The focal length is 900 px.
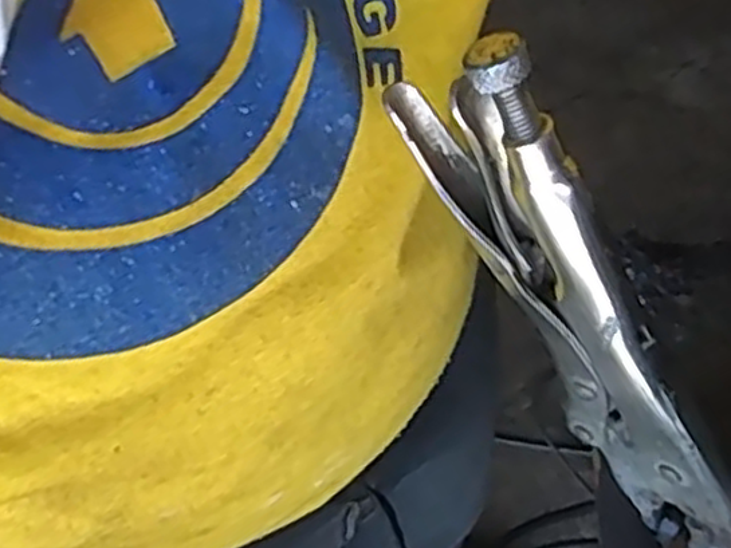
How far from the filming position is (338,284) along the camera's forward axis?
243mm

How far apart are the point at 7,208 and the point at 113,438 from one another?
64 mm

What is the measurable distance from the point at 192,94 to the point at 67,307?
5.7cm

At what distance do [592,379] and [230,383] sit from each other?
0.313ft

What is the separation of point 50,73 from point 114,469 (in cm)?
10.1

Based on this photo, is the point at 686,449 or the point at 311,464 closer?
the point at 686,449

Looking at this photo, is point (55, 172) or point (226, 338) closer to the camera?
point (55, 172)

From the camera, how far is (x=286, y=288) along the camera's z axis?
0.239m

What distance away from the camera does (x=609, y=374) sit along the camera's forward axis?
8.72 inches

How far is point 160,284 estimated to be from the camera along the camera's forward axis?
0.223 m

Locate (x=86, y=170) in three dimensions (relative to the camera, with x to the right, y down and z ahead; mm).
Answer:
(-62, -23, 211)

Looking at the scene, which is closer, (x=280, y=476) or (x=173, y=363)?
(x=173, y=363)

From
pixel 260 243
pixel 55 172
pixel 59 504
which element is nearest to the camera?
pixel 55 172

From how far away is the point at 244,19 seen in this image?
0.713 ft

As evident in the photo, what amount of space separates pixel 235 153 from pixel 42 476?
93 millimetres

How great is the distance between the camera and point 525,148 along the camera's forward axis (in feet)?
0.607

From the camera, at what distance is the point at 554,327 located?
0.743 feet

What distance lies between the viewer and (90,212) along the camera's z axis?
0.213 meters

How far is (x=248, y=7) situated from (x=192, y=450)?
0.380 ft

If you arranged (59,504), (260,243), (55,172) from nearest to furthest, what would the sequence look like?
(55,172)
(260,243)
(59,504)

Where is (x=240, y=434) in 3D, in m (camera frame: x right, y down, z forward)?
(-0.033, 0.044, 0.254)

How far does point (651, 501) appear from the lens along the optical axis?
26.7 cm

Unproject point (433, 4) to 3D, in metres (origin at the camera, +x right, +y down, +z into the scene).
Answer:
(0.019, -0.075, 0.246)
